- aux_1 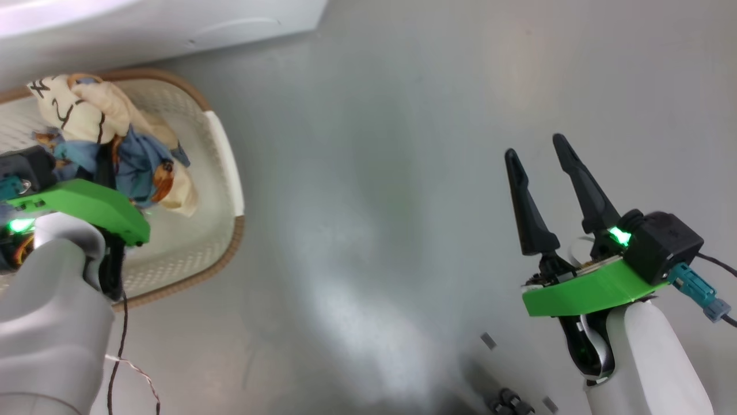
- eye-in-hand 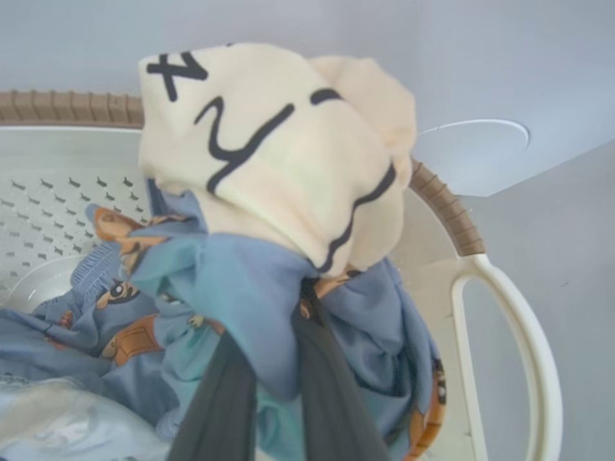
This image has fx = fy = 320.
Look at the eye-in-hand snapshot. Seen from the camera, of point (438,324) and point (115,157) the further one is point (438,324).
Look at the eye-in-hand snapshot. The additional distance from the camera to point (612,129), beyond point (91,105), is 8.5 cm.
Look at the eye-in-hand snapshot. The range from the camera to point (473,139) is 19.6 cm.
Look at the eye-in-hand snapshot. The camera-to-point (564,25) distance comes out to 11.6 cm.
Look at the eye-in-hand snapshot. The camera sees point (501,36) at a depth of 11.9 cm.
